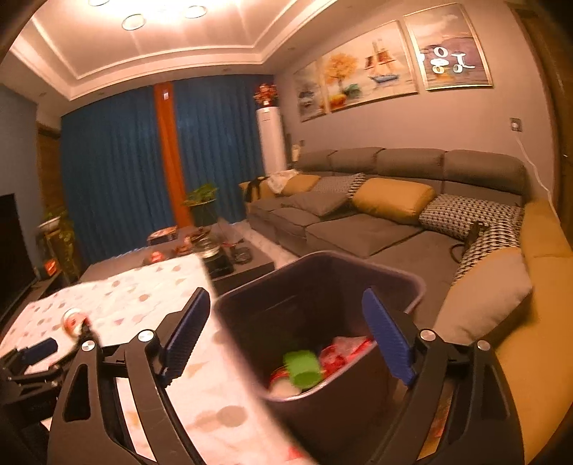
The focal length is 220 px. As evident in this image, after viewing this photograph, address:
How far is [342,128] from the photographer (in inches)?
89.67

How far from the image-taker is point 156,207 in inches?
111.64

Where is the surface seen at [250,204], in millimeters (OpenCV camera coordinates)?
(-425, -372, 2696)

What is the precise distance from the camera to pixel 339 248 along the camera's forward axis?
1302 mm

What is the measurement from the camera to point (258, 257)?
1162mm

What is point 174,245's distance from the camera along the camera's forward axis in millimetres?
1445

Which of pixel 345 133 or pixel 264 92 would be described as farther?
pixel 264 92

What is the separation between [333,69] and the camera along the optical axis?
2020 millimetres

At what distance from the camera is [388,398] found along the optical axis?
26.4 cm

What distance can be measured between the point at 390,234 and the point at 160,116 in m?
3.297

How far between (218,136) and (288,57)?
1.628m

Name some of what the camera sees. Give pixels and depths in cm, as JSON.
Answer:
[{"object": "green foam roll", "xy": [303, 368], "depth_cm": 31.1}, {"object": "bin", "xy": [322, 286], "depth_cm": 40.6}, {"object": "sofa", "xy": [358, 229], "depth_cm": 140.9}]

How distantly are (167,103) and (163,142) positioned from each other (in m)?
0.637

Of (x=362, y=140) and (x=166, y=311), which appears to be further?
(x=362, y=140)

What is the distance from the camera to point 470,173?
1041 mm

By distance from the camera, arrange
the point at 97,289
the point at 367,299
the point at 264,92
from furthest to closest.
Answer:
the point at 264,92
the point at 97,289
the point at 367,299

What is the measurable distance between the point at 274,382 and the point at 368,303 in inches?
12.54

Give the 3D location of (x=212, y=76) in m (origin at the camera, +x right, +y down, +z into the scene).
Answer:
(-1.149, -2.509, 2.717)
